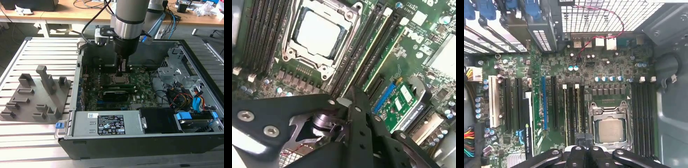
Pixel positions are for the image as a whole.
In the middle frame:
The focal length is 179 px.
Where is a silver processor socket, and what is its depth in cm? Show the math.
Position in the image: (319, 33)
Opposite edges: (287, 26), (350, 43)
Size in the image = sqrt((350 - 287)^2 + (43 - 26)^2) = 65 px
Physical size: about 7.8 cm
Distance from the camera = focal length * physical size / size in the image = 179 * 7.8 / 65 = 21.5 cm
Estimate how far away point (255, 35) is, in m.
0.22
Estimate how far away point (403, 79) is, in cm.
23.6
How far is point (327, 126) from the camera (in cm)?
11.5
